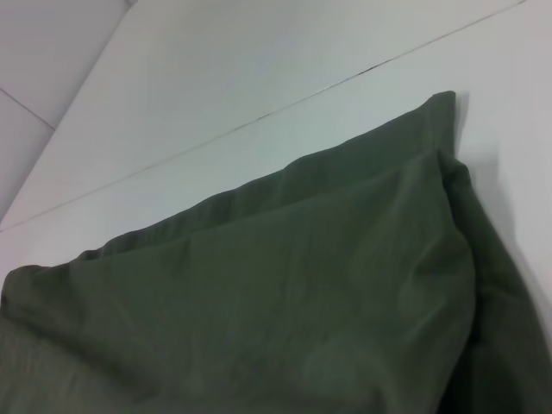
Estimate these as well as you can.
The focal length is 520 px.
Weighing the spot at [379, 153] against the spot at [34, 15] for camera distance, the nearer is the spot at [379, 153].
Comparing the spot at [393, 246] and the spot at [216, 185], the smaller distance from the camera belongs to the spot at [393, 246].
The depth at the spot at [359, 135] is 369 mm.
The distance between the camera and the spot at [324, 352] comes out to 274 mm.
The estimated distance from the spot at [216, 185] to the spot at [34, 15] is 781 mm.
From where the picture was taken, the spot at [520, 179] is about 263 mm away.
